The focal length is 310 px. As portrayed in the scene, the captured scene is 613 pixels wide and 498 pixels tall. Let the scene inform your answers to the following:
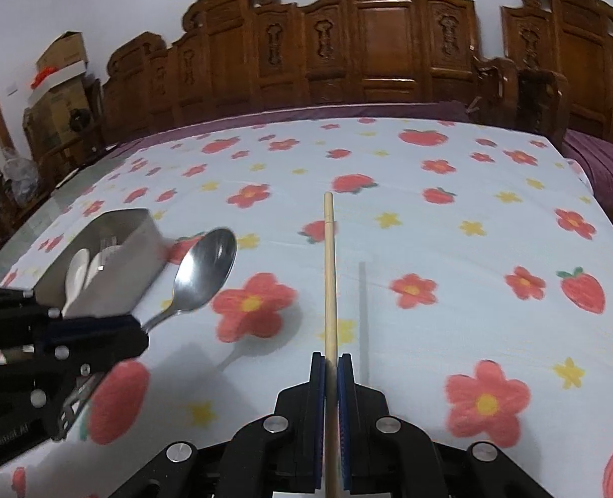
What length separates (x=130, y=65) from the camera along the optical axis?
54.68 inches

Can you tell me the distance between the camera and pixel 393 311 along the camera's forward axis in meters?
0.20

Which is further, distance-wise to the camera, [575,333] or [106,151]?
[106,151]

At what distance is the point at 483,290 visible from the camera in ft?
0.66

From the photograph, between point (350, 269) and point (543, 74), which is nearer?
point (350, 269)

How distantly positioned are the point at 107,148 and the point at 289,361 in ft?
6.78

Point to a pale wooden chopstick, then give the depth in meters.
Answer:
(330, 271), 0.153 meters

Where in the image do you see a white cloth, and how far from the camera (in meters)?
(484, 230), 0.254 meters

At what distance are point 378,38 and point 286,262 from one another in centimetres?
112.5

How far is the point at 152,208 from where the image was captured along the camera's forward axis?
0.42m

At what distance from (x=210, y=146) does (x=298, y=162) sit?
0.871 ft

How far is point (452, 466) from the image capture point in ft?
0.19

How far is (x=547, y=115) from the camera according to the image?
0.51 meters

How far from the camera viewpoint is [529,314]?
177 mm

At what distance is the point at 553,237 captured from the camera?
23.1 centimetres

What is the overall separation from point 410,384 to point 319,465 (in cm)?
11.6

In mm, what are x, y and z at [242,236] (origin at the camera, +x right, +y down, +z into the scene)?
(-64, -13, 309)

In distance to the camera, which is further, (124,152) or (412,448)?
(124,152)

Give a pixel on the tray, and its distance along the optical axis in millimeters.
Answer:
[132,271], 257 millimeters

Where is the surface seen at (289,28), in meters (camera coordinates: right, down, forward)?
(-0.093, -0.941, 1.068)
